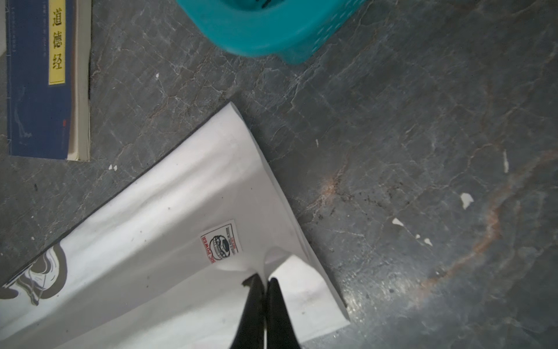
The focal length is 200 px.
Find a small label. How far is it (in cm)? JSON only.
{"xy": [219, 239], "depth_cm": 18.5}
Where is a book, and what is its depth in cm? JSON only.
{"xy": [47, 26], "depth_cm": 21.9}
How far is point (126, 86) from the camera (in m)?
0.213
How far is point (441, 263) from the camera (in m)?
0.147
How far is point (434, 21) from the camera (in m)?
0.143
